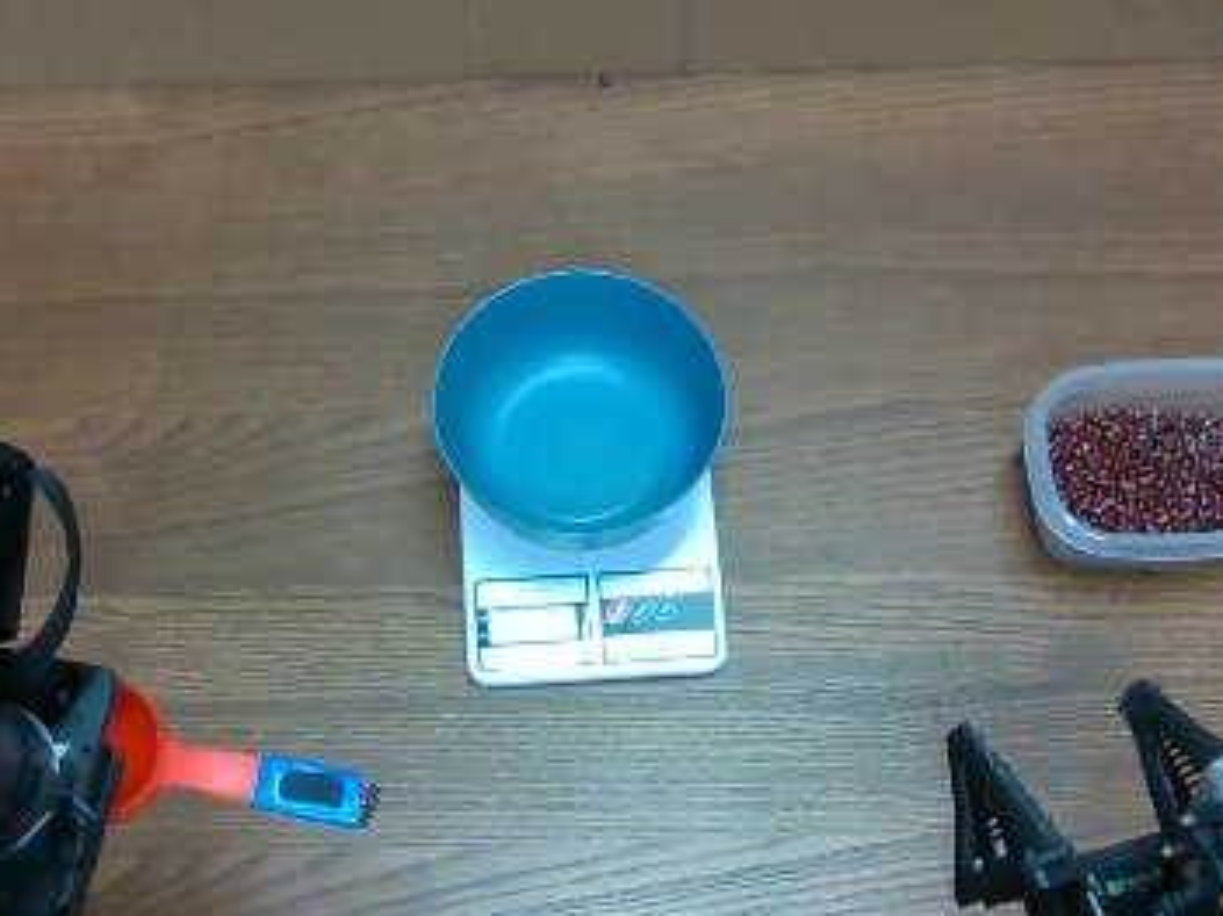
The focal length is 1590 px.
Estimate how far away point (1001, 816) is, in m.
0.69
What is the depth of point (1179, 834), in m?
0.76
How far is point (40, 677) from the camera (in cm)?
58.7
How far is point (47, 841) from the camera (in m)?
0.57
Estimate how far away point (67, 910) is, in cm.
57.5
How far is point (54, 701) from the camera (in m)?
0.58
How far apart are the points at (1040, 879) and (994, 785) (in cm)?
5.0
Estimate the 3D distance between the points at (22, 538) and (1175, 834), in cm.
54.4
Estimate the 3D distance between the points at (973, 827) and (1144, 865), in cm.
7.7
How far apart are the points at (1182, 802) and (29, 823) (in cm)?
52.6
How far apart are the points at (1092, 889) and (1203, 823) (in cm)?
10.4
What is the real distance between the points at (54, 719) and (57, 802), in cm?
3.7
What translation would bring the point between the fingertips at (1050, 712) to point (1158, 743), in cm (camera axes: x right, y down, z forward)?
5.6, 1.6, 1.3
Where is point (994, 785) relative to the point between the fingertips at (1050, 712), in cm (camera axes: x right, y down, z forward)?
-3.9, 3.0, -4.5
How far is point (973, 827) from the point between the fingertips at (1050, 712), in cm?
6.9
